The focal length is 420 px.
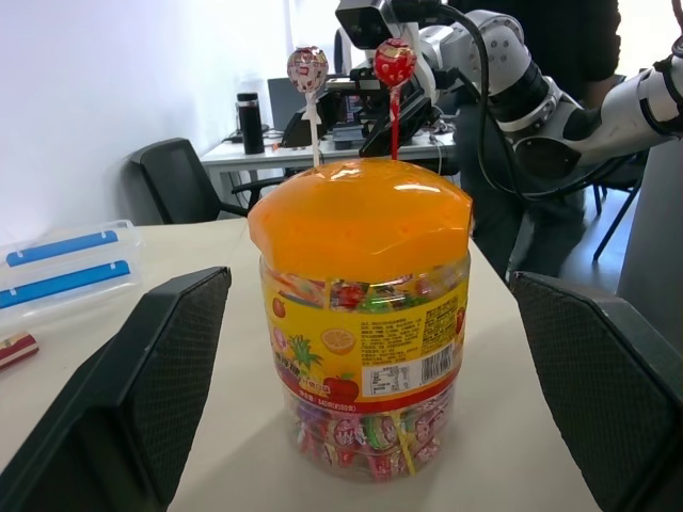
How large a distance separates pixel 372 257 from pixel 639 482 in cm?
14.8

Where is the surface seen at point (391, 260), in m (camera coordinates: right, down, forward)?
(0.024, 0.002, 0.203)

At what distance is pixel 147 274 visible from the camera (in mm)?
549

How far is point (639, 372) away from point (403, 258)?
0.479 ft

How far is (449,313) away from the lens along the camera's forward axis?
0.229 metres

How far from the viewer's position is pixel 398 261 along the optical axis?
0.205m

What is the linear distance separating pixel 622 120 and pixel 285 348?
1.160ft

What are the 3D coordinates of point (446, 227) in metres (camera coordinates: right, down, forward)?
(0.053, -0.014, 0.212)

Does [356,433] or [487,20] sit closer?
[356,433]

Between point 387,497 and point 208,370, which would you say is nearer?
point 208,370

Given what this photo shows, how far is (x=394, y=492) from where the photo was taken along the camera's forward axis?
0.819ft

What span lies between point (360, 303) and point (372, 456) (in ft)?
0.348

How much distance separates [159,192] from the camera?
3.632 ft

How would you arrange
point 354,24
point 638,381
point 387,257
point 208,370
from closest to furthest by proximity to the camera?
point 638,381, point 208,370, point 387,257, point 354,24

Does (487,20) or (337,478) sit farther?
(487,20)

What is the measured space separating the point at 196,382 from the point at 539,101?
0.423 m

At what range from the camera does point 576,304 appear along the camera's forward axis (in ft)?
0.245

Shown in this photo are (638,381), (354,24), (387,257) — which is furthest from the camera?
(354,24)

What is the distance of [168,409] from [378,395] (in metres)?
0.179

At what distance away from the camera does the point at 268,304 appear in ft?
0.801

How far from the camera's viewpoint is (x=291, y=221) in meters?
0.214

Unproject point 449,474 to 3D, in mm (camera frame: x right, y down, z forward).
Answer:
(68, 137, 260)

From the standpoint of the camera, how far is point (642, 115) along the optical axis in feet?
1.165
